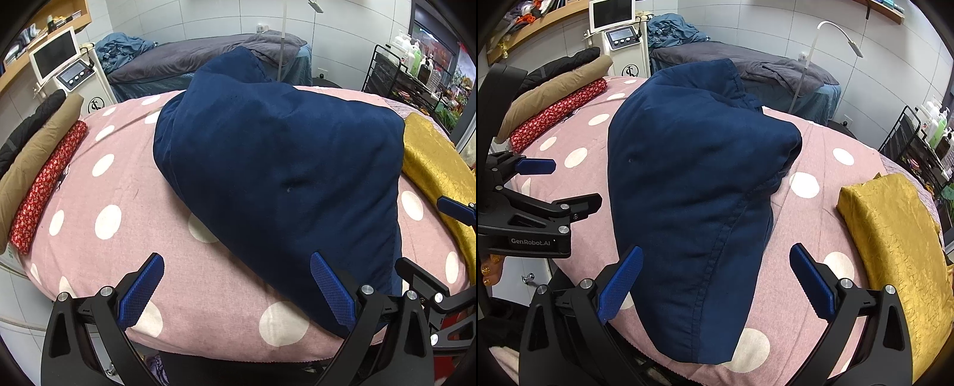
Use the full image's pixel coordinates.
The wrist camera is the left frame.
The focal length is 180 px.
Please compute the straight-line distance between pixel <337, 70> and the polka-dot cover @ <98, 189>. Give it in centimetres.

Approximately 176.3cm

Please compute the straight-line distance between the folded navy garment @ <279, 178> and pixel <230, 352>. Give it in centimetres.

Approximately 23.8cm

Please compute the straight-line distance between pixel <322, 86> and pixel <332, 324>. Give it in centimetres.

Approximately 135.1cm

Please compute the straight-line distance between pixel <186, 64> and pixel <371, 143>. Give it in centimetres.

Approximately 116.8cm

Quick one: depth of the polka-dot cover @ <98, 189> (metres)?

Approximately 0.340m

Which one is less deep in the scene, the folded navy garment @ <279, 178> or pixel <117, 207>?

The folded navy garment @ <279, 178>

